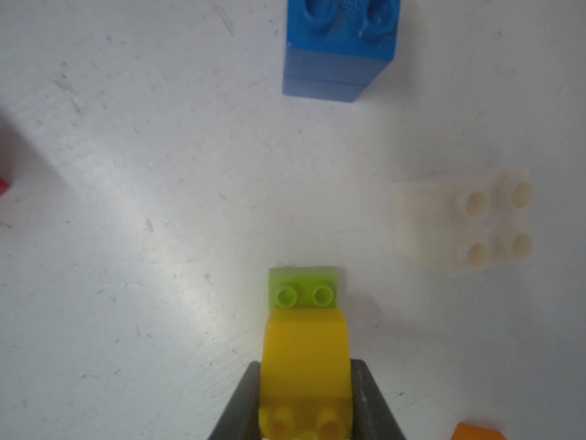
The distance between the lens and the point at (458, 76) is 11.4 centimeters.
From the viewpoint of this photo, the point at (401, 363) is 13.7 centimeters away.
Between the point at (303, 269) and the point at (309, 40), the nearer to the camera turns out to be the point at (309, 40).
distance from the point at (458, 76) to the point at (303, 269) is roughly 10.6 centimeters
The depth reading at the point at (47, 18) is 8.4 centimeters.
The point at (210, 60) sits 9.5 centimeters from the camera.
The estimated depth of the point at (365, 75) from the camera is 8.4 centimeters.
